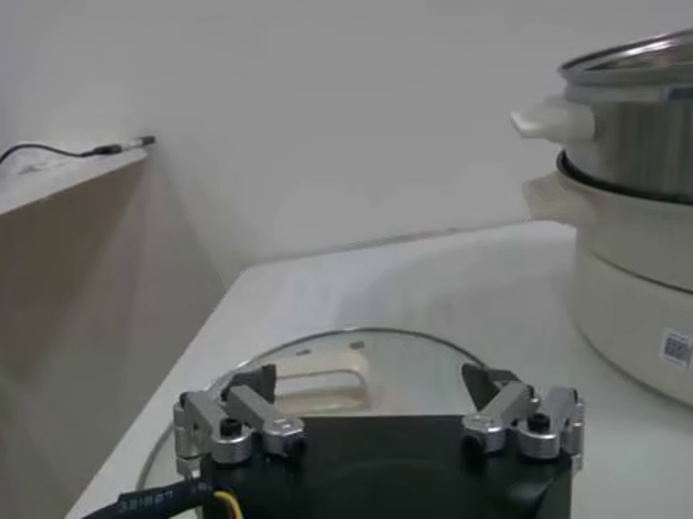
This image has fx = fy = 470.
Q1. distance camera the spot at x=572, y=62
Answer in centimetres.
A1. 37.7 cm

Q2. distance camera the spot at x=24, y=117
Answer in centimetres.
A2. 71.0 cm

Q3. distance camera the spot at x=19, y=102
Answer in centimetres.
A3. 70.2 cm

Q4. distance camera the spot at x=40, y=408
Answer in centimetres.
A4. 93.2 cm

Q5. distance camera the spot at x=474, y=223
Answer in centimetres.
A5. 67.6 cm

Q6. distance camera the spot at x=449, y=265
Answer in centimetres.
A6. 58.2 cm

